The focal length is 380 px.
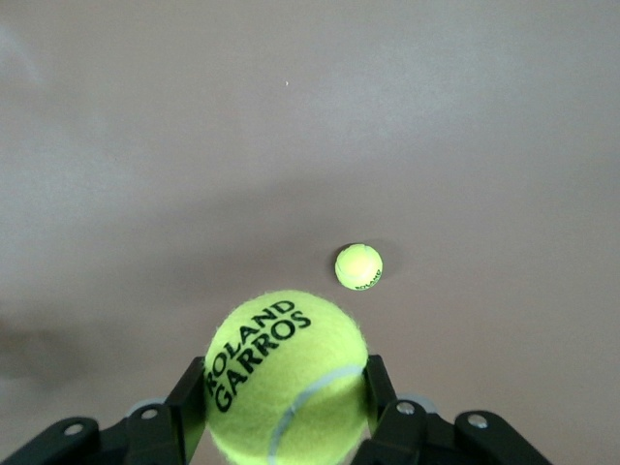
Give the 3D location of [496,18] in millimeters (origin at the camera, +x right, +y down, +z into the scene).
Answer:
(243, -284, 490)

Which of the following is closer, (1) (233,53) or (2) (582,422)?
(1) (233,53)

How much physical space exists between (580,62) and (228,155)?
49.9cm

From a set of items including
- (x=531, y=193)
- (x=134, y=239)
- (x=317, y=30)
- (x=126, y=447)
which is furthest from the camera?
(x=134, y=239)

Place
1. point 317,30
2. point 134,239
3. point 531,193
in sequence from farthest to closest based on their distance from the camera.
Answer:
1. point 134,239
2. point 531,193
3. point 317,30

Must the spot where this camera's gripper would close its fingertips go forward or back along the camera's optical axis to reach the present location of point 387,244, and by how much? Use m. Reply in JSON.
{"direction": "forward", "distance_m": 0.408}

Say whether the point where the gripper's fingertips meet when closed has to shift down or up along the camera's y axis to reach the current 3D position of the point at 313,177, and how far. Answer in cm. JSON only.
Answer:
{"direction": "up", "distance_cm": 14.3}

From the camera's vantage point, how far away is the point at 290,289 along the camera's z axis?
597 millimetres

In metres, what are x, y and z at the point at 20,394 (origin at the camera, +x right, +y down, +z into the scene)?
(-0.528, 0.291, 0.674)

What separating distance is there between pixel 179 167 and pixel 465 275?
465 millimetres

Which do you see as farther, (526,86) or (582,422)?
(582,422)

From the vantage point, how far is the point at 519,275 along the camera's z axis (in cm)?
57.2

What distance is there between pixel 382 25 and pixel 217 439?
52.8 cm

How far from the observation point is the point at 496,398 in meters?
0.625

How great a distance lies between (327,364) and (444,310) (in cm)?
51.9

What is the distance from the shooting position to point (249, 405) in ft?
0.376

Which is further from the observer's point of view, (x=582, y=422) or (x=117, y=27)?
(x=582, y=422)

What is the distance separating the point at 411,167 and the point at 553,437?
53.0 cm

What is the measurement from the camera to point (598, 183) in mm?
533

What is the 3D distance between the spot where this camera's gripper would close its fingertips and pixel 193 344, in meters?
0.519

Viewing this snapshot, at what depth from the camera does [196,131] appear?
54.6cm

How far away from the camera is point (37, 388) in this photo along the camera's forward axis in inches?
26.34

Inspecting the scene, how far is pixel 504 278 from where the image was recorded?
575 mm

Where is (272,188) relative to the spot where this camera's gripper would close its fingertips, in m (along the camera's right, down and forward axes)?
(-0.048, -0.128, 0.396)

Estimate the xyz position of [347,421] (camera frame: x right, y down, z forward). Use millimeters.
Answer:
(11, 62, 122)

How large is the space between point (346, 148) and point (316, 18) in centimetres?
17.7

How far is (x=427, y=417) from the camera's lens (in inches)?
4.35
